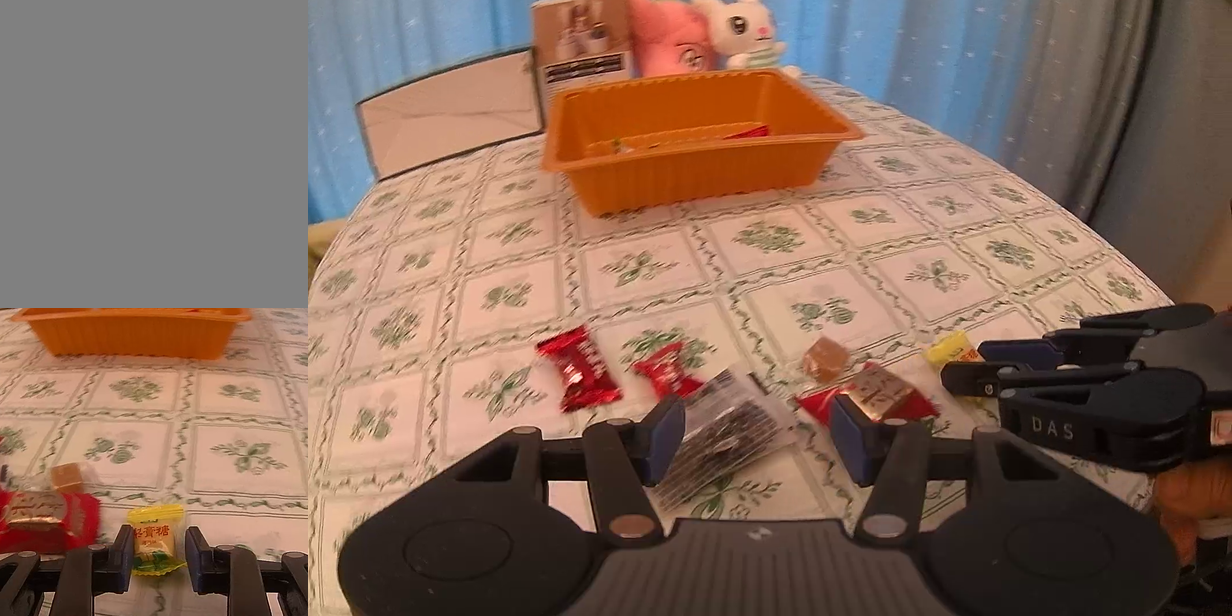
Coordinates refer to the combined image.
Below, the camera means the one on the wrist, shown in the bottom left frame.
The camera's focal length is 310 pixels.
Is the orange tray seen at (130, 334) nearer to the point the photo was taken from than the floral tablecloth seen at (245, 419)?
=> no
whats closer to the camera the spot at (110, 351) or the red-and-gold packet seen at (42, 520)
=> the red-and-gold packet seen at (42, 520)
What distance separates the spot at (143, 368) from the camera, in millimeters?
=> approximately 329 mm
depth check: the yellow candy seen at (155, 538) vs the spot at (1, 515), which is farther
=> the spot at (1, 515)
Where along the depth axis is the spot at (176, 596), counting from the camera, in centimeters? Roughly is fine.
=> approximately 15 cm
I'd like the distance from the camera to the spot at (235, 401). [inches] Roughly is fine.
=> approximately 11 in
